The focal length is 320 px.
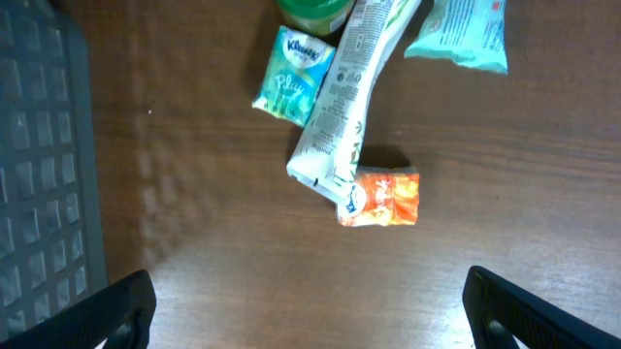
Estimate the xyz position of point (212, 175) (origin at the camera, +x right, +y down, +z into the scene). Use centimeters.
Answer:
(-10.3, 0.1, 32.5)

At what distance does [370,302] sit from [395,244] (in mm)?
72

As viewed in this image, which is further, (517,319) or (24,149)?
(24,149)

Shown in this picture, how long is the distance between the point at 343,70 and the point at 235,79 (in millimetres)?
109

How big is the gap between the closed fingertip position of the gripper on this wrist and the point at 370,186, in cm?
20.1

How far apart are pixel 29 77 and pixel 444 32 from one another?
1.043 feet

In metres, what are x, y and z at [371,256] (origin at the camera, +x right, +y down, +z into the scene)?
(0.062, 0.085, 0.329)

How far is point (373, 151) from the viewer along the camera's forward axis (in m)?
0.308

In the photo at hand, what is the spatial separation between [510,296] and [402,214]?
223 mm

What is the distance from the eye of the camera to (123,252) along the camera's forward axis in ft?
1.145

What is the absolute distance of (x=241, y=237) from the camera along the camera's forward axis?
335 millimetres

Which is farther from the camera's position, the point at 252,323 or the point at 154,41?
the point at 252,323

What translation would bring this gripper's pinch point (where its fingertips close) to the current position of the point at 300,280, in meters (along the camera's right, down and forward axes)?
(-0.011, 0.080, 0.245)

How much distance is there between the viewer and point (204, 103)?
31.1 cm

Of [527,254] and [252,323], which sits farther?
[252,323]

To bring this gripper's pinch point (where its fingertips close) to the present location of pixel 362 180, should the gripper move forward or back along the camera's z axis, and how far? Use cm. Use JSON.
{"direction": "forward", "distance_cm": 19.1}

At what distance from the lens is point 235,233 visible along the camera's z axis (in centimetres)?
33.5

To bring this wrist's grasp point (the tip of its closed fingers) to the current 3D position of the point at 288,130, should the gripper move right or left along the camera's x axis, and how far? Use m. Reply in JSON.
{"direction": "left", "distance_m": 0.022}

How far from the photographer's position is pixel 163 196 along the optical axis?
333mm

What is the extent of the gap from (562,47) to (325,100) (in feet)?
0.713

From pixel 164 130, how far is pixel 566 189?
1.314 ft

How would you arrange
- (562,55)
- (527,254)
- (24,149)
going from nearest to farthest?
1. (24,149)
2. (562,55)
3. (527,254)

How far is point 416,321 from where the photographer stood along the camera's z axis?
1.112 ft

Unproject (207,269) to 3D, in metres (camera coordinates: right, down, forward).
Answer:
(-0.115, 0.103, 0.345)

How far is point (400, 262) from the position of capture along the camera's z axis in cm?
32.8

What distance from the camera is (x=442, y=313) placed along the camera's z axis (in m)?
0.335

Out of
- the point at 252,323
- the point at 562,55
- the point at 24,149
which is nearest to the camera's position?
the point at 24,149
